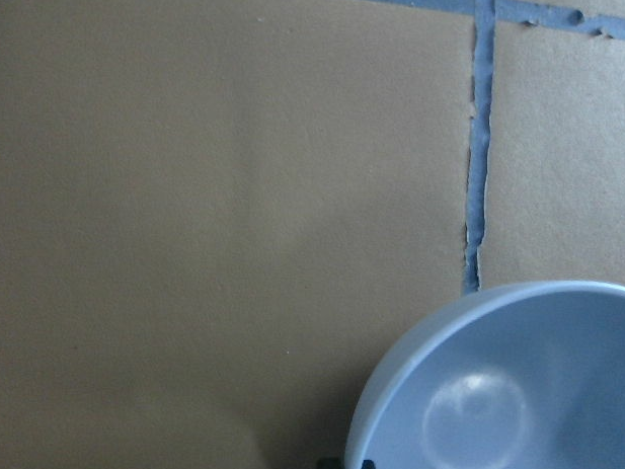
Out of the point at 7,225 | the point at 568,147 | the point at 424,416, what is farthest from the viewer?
the point at 568,147

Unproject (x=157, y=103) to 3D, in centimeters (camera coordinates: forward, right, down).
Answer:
(17.0, -5.6, -4.7)

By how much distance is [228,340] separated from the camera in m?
0.178

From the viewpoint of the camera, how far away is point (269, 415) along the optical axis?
0.182 metres

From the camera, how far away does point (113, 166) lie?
0.549 feet

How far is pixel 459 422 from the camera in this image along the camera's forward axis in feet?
0.616

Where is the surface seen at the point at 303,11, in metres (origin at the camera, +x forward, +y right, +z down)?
(0.182, -0.004, -0.086)

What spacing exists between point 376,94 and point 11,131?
0.133 m

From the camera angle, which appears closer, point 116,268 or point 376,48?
point 116,268

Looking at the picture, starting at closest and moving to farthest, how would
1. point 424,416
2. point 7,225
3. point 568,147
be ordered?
point 7,225 < point 424,416 < point 568,147

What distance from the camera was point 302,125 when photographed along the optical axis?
0.182 m

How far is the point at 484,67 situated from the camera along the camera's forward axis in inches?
7.89

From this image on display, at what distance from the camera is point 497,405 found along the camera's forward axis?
0.190 meters

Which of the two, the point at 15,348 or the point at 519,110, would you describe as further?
the point at 519,110

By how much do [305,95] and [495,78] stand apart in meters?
0.084

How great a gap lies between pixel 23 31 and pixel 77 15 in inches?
0.72

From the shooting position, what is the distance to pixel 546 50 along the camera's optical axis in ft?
0.677

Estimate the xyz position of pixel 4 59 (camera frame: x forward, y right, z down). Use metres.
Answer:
(0.158, -0.104, -0.059)

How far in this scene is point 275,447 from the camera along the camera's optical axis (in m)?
0.182

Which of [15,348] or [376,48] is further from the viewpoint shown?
[376,48]

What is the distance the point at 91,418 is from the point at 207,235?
76mm

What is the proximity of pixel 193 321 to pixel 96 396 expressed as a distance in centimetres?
4.2

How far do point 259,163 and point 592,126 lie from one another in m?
0.152
